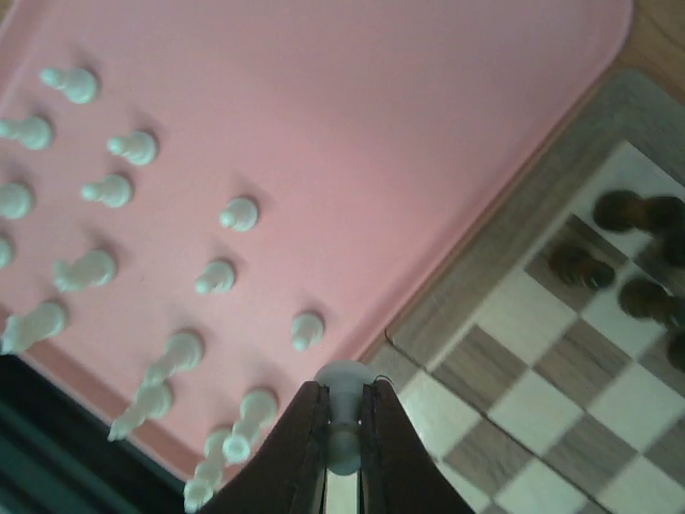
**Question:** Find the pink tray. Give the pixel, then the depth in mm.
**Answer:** (375,106), 188mm

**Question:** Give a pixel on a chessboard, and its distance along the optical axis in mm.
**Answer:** (514,353), 178mm

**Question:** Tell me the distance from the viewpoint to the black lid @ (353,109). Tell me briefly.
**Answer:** I can't see the black lid here.

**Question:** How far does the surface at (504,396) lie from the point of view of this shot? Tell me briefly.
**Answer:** The surface at (504,396) sits about 181mm away.

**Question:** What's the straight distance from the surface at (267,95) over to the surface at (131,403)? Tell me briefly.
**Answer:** Roughly 174mm.

